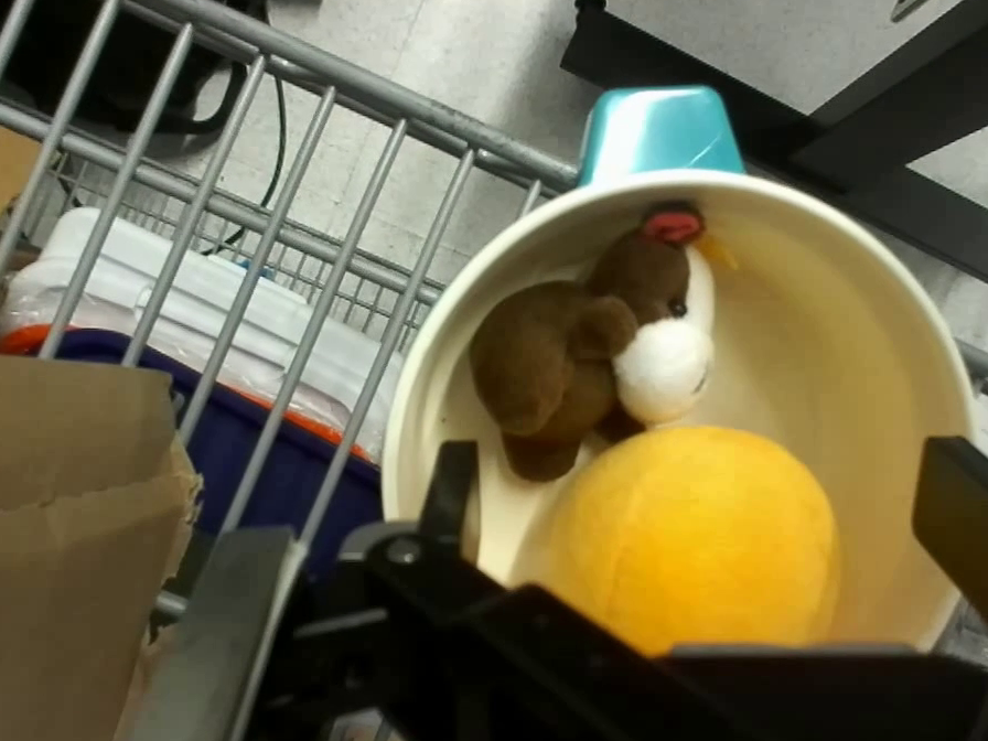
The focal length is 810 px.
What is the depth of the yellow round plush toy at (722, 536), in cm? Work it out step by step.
Physical size ≈ 6.3 cm
Endpoints: (551, 547), (837, 530)
Size in the image = √((837 - 551)² + (547 - 530)²) = 287 px
Distance = focal length · physical size / size in the image = 810 · 6.3 / 287 = 17.8 cm
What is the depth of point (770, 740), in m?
0.075
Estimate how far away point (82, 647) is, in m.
0.179
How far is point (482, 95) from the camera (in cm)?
93.1
